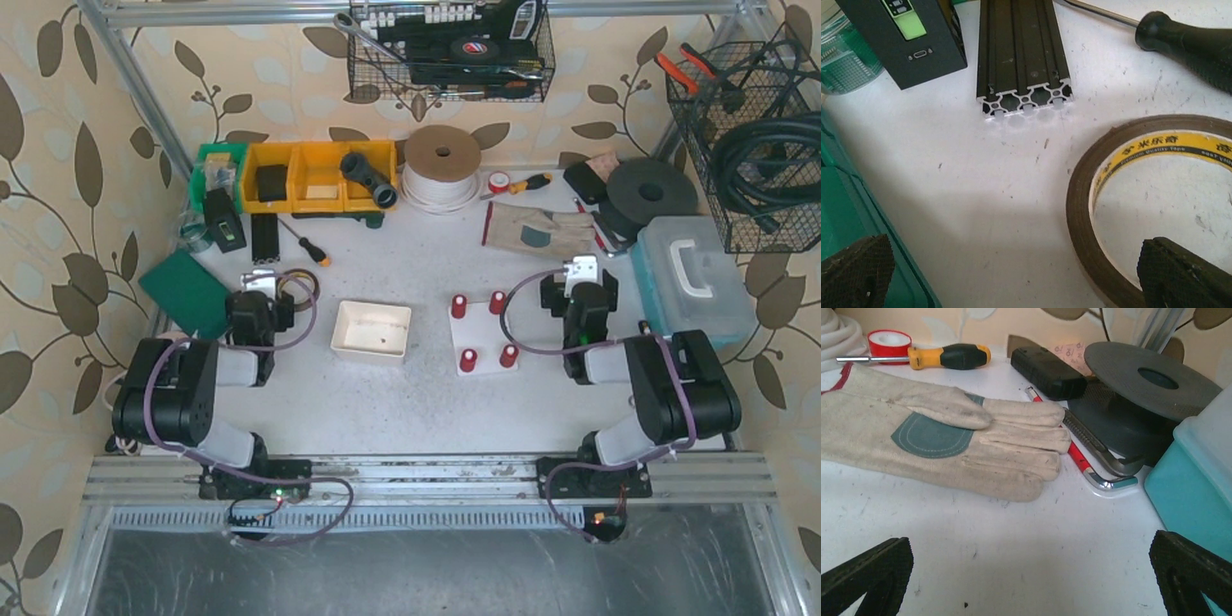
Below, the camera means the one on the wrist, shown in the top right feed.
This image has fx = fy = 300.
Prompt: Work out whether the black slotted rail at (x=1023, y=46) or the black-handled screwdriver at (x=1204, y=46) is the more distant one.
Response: black slotted rail

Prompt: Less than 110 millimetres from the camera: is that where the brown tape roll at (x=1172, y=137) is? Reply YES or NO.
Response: NO

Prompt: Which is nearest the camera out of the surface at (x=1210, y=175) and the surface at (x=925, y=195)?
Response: surface at (x=1210, y=175)

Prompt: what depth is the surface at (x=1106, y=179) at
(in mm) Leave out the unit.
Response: 156

